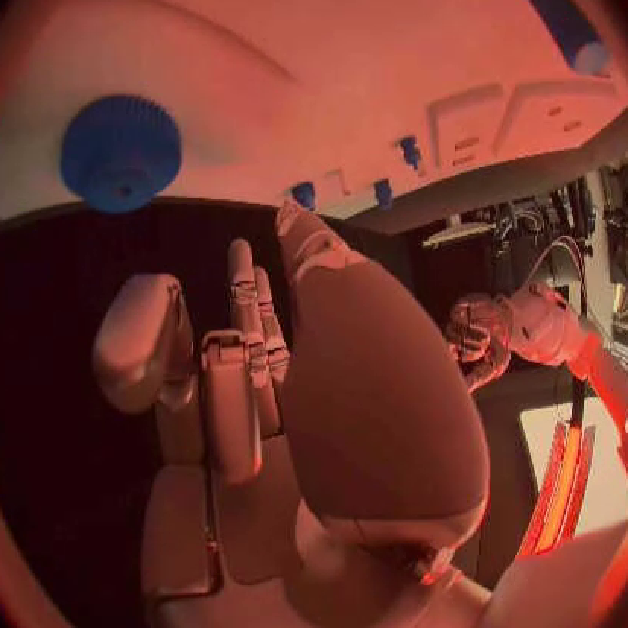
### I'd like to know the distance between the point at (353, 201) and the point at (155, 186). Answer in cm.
It comes to 23.8 cm.

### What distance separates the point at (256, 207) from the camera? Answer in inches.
About 7.9 in.

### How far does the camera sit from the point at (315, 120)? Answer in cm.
Looks like 10.3 cm.

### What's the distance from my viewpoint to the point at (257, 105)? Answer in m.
Roughly 0.081 m from the viewpoint.

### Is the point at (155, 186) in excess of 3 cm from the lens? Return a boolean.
True

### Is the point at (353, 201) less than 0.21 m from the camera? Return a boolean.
False

